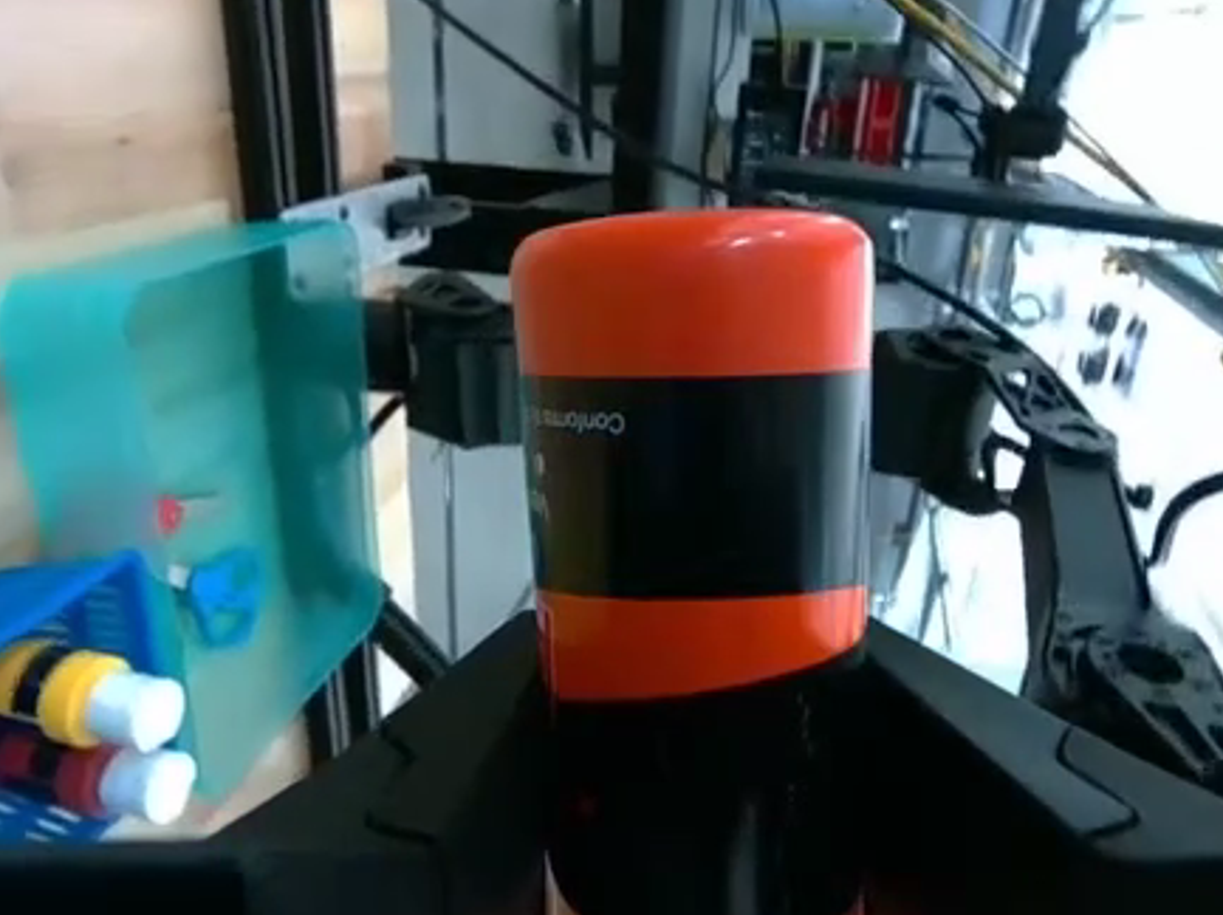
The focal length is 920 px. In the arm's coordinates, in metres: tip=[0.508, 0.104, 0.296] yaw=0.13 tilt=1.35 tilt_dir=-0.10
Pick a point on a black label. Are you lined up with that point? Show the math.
Black label: at (687, 478)
Spot straight below the gripper: left of the picture
Error right in the picture: about -0.017 m, ignoring height (the point only appears right of the landing spot because of the viewpoint)
Error up in the picture: about 0.034 m
Picture right, in the arm's axes = (cos(yaw), sin(yaw)) = (cos(0.13), sin(0.13)) = (0.992, 0.130)
Picture up, in the arm's axes = (-sin(yaw), cos(yaw)) = (-0.130, 0.992)
Move = error right * picture right + error up * picture up = -0.017 * (0.992, 0.130) + 0.034 * (-0.130, 0.992) = (-0.021, 0.032) m
New position = tip + move = (0.508, 0.104) + (-0.021, 0.032) = (0.487, 0.136) m
Length of the move = sqrt((-0.021)^2 + 0.032^2) = 0.038 m
Lined up (within 0.02 m)? 0.038 >= 0.02, so no
